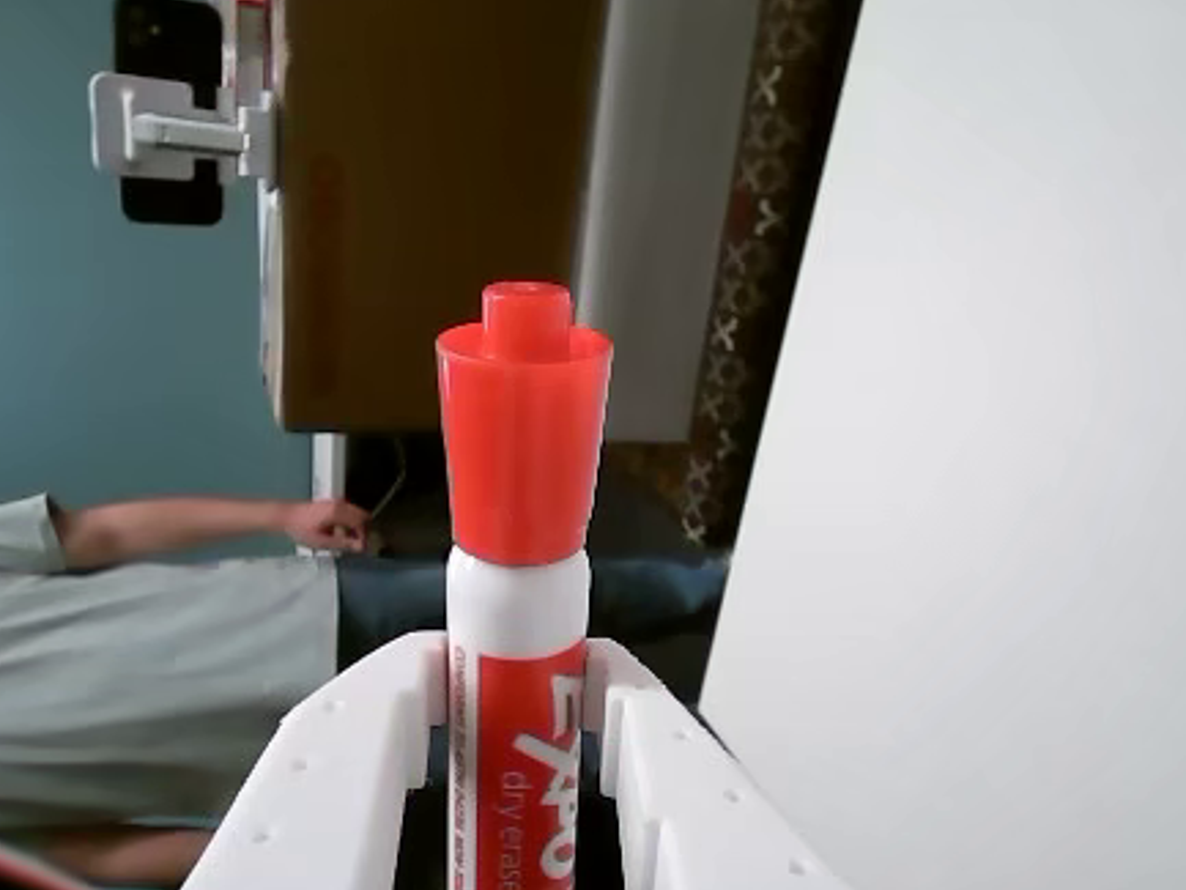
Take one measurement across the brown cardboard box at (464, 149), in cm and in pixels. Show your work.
True size ≈ 22.2 cm
Opposite edges: (280, 149), (584, 149)
Size in pixels = 584 − 280 = 304 px
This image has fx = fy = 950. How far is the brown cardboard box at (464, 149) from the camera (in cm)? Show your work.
Depth = focal length × true size ÷ size in pixels = 950 × 22.2 ÷ 304 = 69.4 cm
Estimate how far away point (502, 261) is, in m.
0.74
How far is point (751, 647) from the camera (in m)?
0.47
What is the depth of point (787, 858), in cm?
9.4
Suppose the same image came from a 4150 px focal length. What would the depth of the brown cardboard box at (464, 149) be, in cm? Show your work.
Depth = focal length × true size ÷ size in pixels = 4150 × 22.2 ÷ 304 = 303.1 cm
